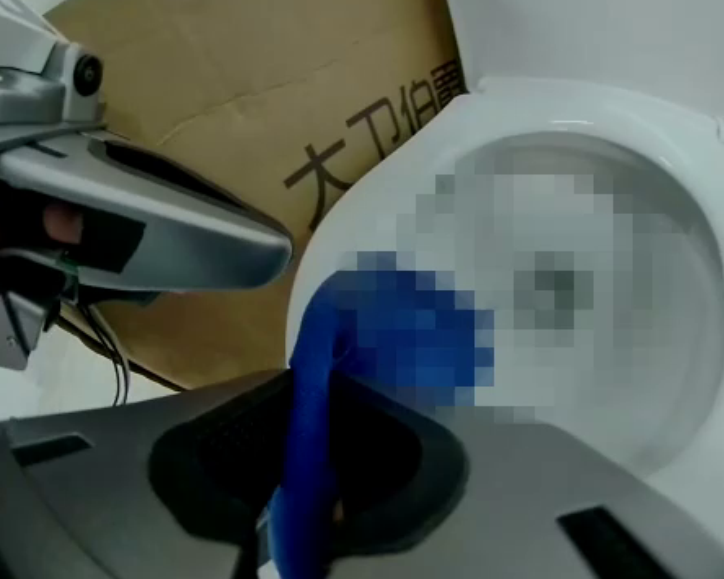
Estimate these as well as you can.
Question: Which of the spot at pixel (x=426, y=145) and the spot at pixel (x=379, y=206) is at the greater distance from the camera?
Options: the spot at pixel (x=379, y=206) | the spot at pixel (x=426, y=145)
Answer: the spot at pixel (x=426, y=145)

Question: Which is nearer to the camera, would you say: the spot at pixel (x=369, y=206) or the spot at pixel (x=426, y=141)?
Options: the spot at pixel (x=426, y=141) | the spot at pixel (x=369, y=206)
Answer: the spot at pixel (x=369, y=206)

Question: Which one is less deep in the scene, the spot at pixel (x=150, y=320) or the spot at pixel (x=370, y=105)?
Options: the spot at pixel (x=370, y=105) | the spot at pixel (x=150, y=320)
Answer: the spot at pixel (x=150, y=320)

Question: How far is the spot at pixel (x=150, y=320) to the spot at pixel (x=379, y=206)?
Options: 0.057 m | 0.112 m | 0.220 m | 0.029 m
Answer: 0.220 m

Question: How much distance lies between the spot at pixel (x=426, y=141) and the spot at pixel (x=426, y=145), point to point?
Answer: 0.011 m

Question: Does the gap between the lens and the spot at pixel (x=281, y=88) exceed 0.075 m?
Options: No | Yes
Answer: Yes

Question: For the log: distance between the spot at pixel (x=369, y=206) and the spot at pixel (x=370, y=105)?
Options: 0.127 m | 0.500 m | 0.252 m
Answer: 0.127 m

